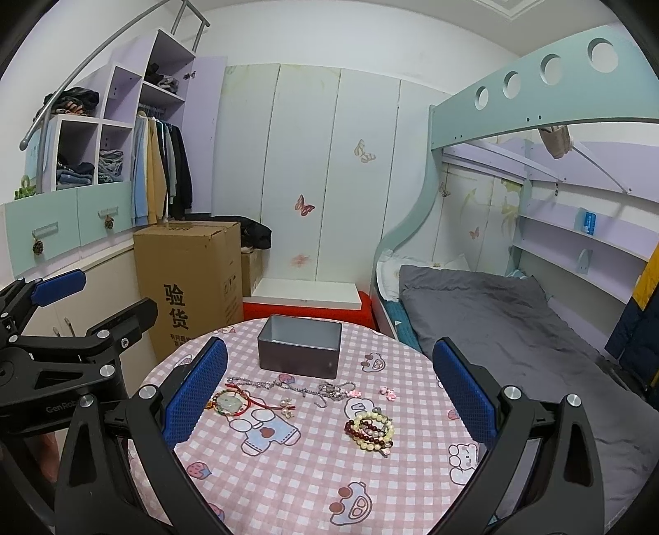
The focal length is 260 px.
**If this photo were printed on thin paper and viewed from the back against a light, which side would the tall cardboard box located at 188,266 be on, left or right?
Options: right | left**
right

**Taking min over x of the image's centre point and the tall cardboard box located at 188,266, which would be picked, the centre or the object?
Options: the object | the centre**
the object

